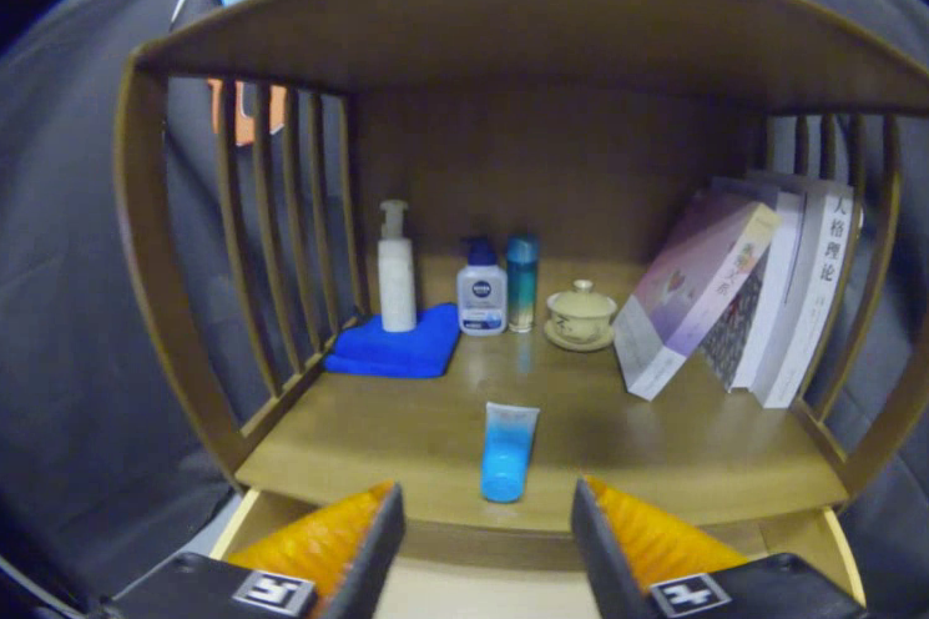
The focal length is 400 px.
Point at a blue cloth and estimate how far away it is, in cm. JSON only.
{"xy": [407, 356], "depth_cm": 43.0}
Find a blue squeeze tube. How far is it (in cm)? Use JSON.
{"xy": [513, 458], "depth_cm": 26.9}
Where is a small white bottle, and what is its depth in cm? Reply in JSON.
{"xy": [479, 283], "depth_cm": 47.8}
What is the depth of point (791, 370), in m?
0.323
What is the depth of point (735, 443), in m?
0.306
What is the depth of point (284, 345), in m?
0.377
